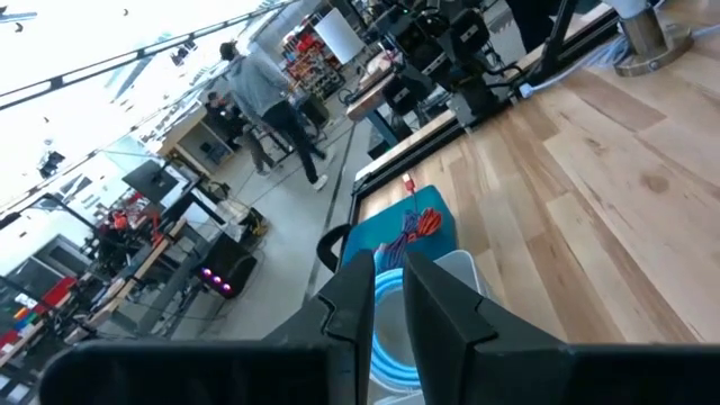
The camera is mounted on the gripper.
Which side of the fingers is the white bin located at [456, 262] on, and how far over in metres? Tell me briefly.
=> Looks like 0.099 meters right.
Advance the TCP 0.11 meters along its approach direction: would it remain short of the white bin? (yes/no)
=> Yes.
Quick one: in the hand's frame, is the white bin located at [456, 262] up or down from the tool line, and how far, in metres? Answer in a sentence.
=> The gripper should go 0.153 meters down.
